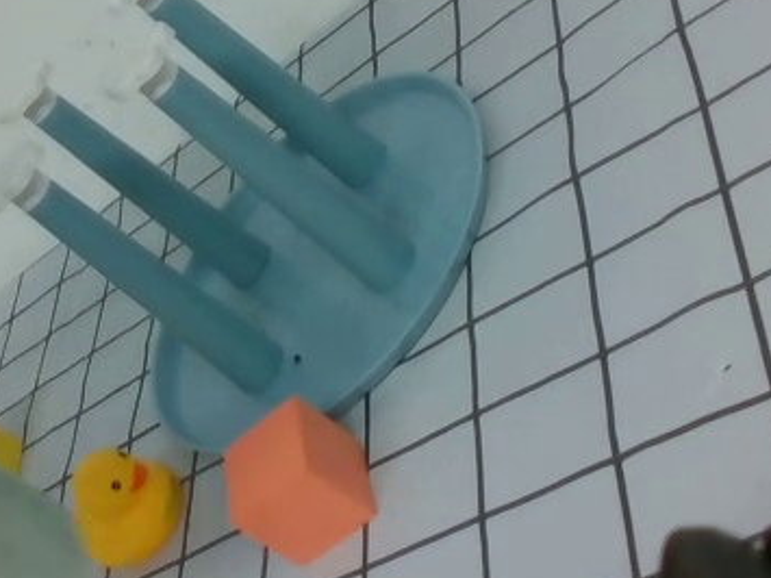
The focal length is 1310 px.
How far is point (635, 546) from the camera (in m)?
0.346
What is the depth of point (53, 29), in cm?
65.7
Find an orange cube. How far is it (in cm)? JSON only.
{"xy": [296, 468], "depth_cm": 40.6}
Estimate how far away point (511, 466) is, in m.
0.392
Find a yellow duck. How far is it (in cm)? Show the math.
Pixel: (127, 496)
Endpoints: (128, 455), (128, 566)
Apparent size = 566 - 455 = 111 px
Actual size ~ 4.2 cm
Distance from the camera = focal length * actual size / apparent size = 1310 * 4.2 / 111 = 49.6 cm
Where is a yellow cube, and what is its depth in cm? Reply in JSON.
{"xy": [1, 442], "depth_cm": 63.0}
